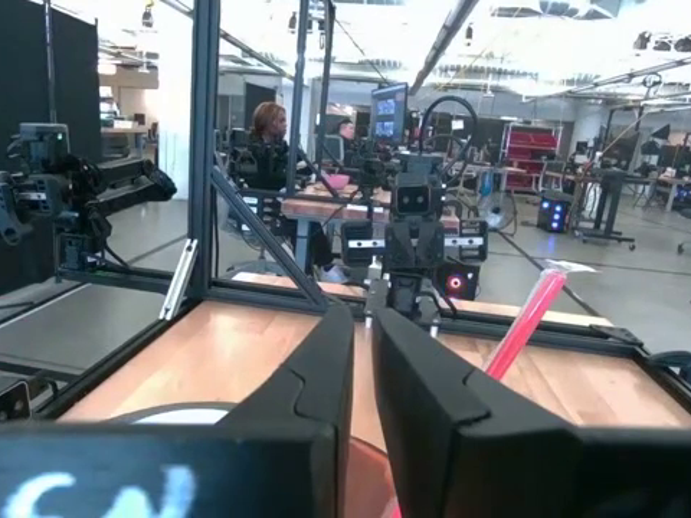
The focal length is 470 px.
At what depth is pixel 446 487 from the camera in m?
0.064

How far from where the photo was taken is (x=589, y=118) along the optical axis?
15.282ft

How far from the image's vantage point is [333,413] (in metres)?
0.061

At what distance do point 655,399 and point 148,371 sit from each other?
2.264ft

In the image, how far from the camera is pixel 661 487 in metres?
0.037

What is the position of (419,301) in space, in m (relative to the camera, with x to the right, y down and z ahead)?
(0.129, 0.075, 0.838)

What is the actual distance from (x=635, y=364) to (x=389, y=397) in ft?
2.722

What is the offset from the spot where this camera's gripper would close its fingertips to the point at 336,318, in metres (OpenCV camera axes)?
(-0.006, -0.006, -0.011)

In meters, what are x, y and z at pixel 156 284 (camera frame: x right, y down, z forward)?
(-0.371, 0.049, 0.892)

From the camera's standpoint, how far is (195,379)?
23.58 inches

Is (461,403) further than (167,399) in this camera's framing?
No

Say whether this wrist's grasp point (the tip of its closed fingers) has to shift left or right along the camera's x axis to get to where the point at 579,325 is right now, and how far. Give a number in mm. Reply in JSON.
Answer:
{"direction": "right", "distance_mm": 425}

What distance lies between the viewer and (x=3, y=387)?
0.428m

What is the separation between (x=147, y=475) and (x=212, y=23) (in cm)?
86.2

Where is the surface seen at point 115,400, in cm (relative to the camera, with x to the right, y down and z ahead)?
(-27.1, 16.7, 53.4)

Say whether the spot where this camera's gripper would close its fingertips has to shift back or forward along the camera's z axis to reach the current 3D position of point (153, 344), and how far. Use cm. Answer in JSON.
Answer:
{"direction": "forward", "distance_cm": 57.8}

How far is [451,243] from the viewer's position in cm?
62.7

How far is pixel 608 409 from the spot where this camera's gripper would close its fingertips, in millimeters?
638

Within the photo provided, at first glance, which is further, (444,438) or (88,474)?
(444,438)

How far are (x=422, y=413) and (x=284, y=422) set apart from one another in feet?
0.082

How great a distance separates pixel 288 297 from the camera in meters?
0.898

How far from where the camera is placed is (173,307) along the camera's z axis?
30.80 inches

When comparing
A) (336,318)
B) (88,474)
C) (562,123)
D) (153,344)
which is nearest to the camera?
(88,474)

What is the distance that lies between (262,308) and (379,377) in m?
0.797

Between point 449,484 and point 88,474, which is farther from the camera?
point 449,484

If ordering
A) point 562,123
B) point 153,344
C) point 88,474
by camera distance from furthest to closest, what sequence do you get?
point 562,123, point 153,344, point 88,474

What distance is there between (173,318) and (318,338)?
0.765 m
